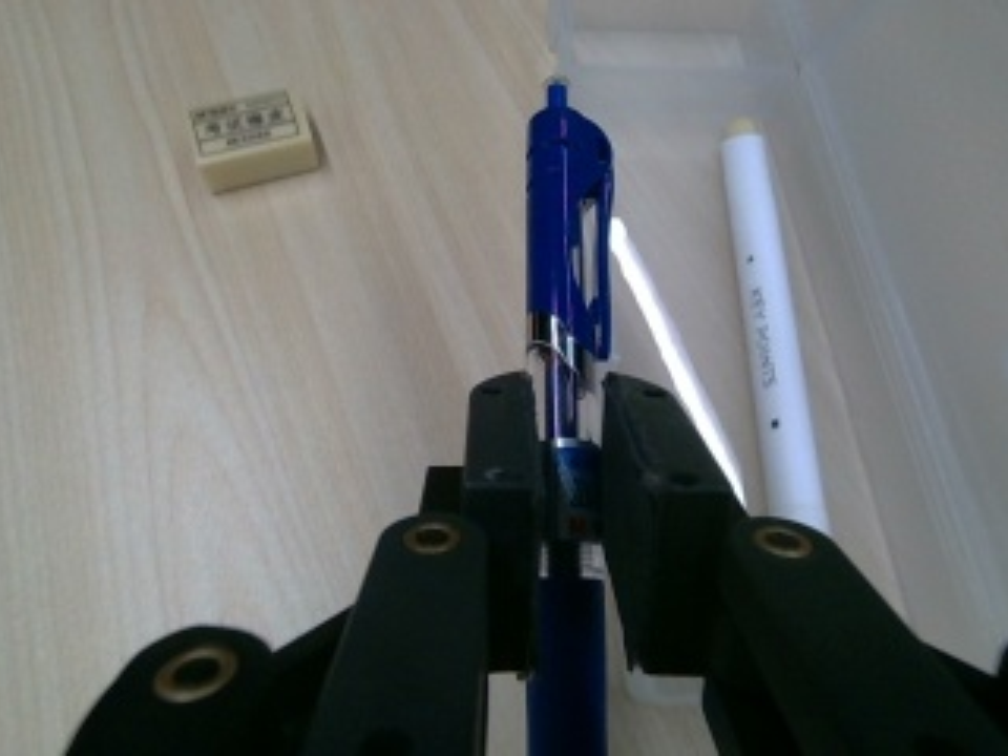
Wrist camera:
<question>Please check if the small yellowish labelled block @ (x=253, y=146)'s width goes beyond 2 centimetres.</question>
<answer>yep</answer>
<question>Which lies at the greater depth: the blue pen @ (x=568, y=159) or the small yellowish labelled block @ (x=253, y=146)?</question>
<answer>small yellowish labelled block</answer>
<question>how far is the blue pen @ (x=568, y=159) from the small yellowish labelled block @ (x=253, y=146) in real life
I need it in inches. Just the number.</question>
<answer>4.4</answer>
